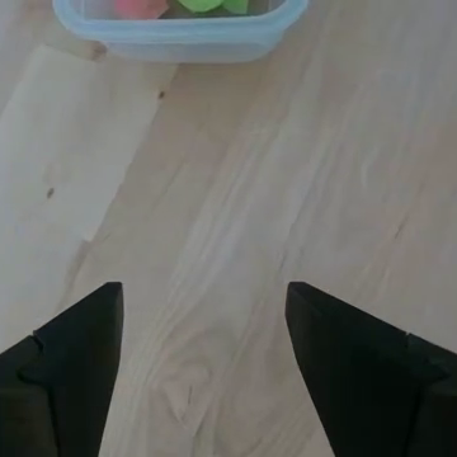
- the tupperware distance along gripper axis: 105 millimeters
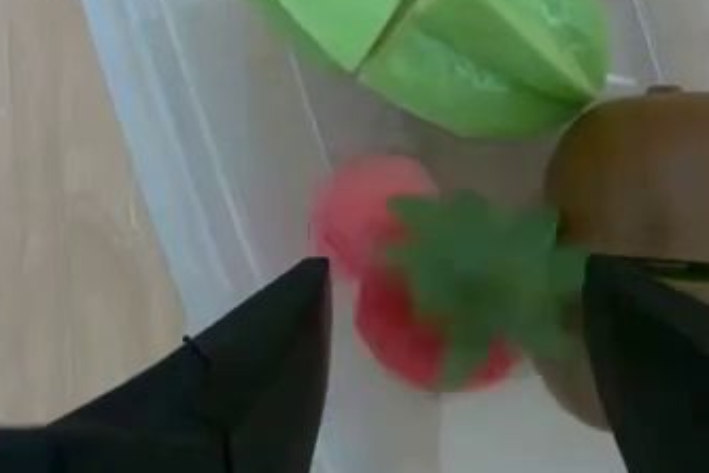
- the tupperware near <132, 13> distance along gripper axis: 75 millimeters
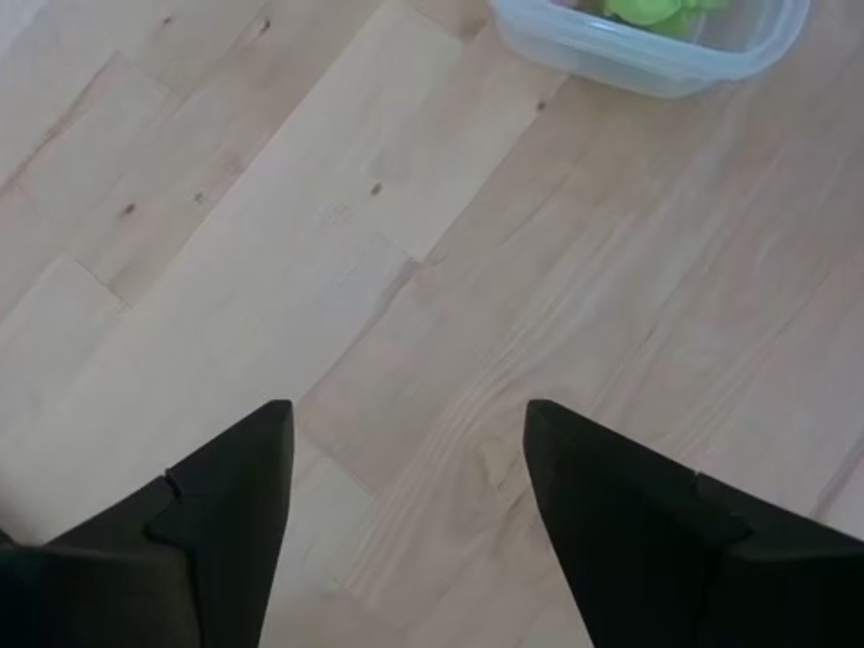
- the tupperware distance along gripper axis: 143 millimeters
